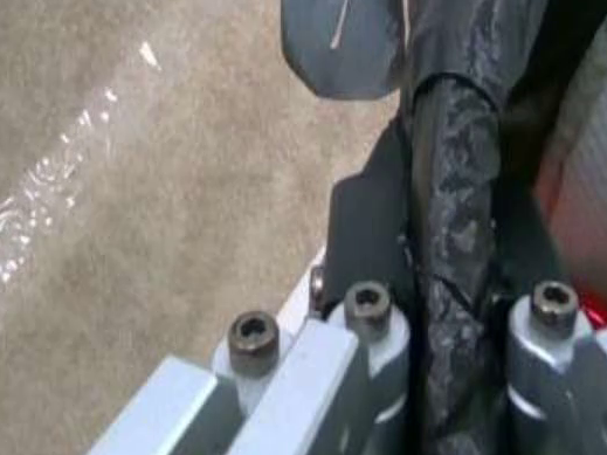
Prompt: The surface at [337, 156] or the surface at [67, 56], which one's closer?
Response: the surface at [67, 56]

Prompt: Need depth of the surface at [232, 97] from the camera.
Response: approximately 28.3 in

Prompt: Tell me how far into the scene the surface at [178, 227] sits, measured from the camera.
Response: approximately 25.0 in

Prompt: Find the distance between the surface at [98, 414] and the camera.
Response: approximately 21.4 in

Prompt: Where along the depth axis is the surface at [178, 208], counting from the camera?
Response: approximately 25.2 in

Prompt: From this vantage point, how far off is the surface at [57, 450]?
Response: approximately 20.6 in

